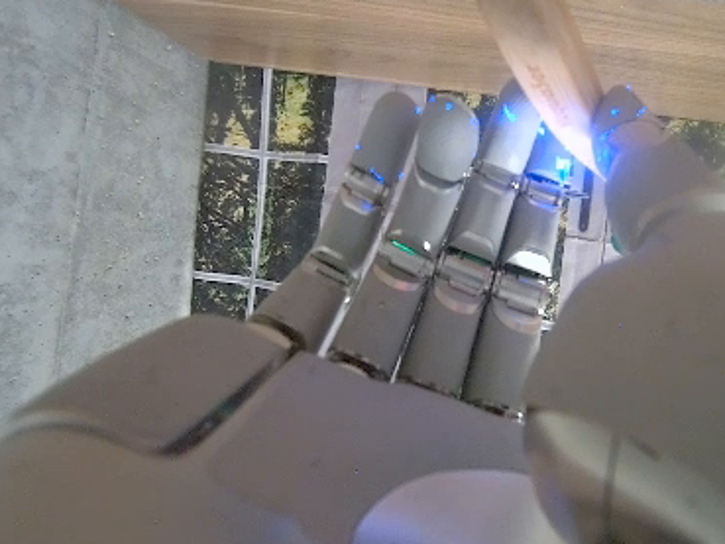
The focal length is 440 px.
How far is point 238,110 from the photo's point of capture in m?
0.789

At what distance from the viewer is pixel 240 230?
2.614ft

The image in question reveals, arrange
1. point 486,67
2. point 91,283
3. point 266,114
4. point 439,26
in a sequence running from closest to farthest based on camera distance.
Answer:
point 439,26 < point 486,67 < point 91,283 < point 266,114

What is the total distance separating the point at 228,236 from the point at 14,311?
0.279m

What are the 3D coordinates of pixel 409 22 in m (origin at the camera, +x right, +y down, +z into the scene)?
(0.056, -0.252, 0.487)

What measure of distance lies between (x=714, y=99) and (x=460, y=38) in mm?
312

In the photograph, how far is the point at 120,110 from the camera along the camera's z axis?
27.02 inches

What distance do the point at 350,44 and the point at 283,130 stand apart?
0.219 m

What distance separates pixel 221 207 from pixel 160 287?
0.493 ft

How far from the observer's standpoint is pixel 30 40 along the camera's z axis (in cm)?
58.2

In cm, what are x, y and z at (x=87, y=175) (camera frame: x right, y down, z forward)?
(-33.5, -11.2, 65.9)

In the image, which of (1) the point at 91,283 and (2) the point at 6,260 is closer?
(2) the point at 6,260

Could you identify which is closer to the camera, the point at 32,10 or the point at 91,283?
the point at 32,10

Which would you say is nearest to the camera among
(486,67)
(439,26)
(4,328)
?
(439,26)

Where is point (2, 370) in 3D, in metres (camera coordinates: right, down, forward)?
(-0.393, 0.105, 0.606)

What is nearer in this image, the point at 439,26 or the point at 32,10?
the point at 439,26

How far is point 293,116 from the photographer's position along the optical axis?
29.81 inches

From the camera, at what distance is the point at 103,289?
2.301ft

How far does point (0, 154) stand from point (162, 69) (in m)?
0.242

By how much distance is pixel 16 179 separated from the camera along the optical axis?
0.591 meters

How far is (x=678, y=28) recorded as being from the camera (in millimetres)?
356

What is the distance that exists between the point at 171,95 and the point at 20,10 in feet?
0.649

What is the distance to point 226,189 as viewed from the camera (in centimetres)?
80.3
